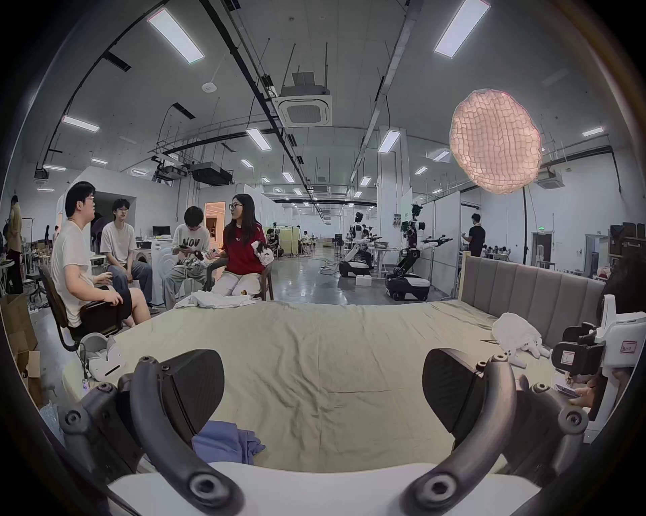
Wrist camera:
<question>Give me the depth of the point at (277, 226). Measure in cm. Leave out the unit.</question>
<answer>765</answer>
<question>Which is the more distant of the point at (299, 204) and the point at (299, 99)?</question>
<answer>point at (299, 204)</answer>
<question>The point at (475, 191): how much farther than the point at (282, 134), in cm? Leave out the unit.</question>
<answer>229</answer>
<question>Between the point at (299, 204) and the point at (277, 226), what's the distance, in cm? Leave out the unit.</question>
<answer>136</answer>
<question>Tell me the distance between the point at (299, 99) and the point at (475, 191). Measure in cm. Leave out the unit.</question>
<answer>855</answer>
<question>Say the depth of the point at (302, 202). Measure in cm. Leave out the unit.</question>
<answer>793</answer>
